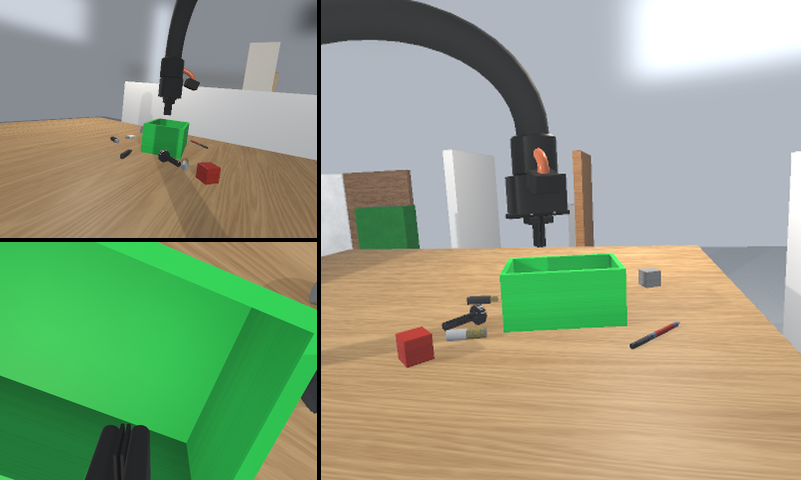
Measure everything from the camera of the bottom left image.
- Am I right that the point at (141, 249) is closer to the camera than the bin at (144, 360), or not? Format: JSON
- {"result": true}
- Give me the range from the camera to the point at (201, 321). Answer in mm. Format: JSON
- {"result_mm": 180}
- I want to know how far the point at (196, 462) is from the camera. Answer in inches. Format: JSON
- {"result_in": 6.7}
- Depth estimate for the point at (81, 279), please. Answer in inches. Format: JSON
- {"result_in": 6.9}
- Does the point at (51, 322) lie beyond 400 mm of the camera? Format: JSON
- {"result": false}
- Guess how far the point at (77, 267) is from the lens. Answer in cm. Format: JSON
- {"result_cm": 17.3}
